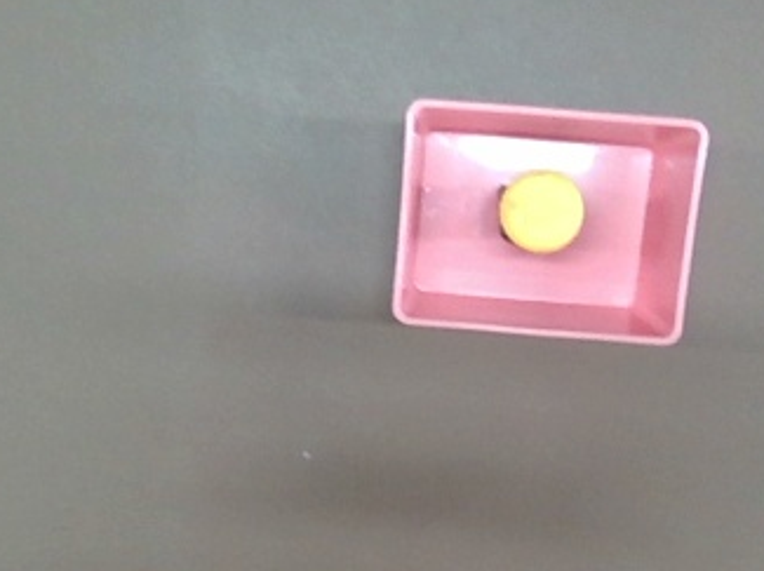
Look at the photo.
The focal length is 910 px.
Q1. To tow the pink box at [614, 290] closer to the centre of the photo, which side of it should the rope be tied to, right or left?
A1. left

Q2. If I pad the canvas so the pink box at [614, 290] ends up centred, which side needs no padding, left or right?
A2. left

